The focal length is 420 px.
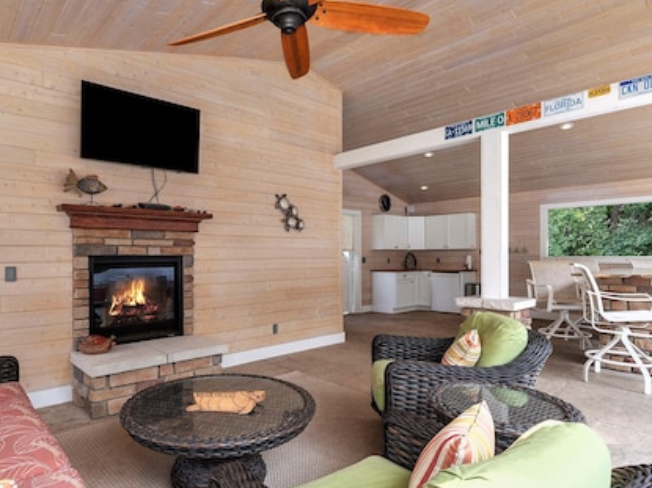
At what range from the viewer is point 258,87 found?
15.4 feet

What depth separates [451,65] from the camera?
15.5 feet

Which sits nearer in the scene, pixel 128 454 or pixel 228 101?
pixel 128 454

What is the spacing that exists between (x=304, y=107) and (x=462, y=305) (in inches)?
114

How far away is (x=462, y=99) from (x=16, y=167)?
4.70m

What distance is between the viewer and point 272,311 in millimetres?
4820

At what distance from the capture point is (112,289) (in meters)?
3.48

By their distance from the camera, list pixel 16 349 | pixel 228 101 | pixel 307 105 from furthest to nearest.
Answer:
pixel 307 105 → pixel 228 101 → pixel 16 349

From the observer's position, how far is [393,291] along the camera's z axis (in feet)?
27.1

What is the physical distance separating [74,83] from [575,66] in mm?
4674

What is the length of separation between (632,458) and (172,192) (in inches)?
151

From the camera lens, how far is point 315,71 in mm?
5226

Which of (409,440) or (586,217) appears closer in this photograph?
(409,440)

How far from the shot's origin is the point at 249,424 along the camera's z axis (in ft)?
6.23

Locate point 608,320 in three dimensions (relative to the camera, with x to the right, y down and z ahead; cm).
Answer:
(250, 70, 425)

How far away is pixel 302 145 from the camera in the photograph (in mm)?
5182

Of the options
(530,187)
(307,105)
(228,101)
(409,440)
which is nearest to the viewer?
(409,440)

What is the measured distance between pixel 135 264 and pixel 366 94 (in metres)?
3.60

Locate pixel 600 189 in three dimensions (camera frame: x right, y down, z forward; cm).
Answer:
(413, -84, 723)

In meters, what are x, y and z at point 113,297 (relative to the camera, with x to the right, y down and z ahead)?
(-1.87, 0.47, 3.48)

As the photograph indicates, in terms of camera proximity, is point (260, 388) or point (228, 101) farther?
point (228, 101)

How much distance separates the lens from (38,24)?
2.71 meters

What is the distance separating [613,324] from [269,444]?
415 centimetres
